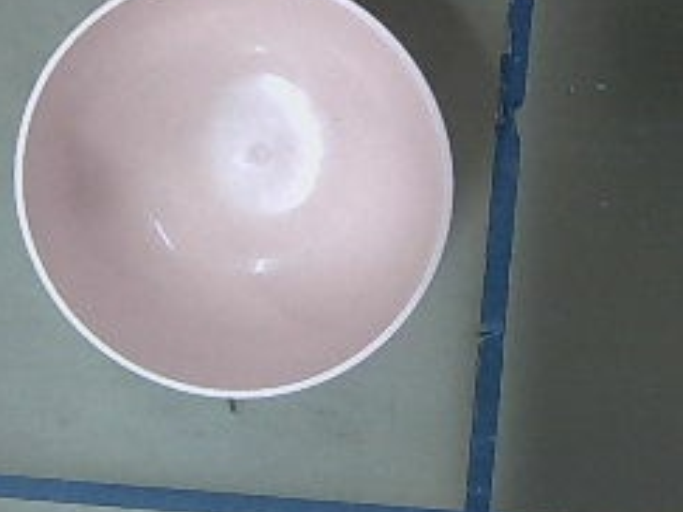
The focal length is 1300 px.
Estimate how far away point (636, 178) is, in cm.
50.0
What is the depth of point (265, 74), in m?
0.496
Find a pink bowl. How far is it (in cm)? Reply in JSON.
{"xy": [237, 156], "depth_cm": 50.3}
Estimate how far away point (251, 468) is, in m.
0.529
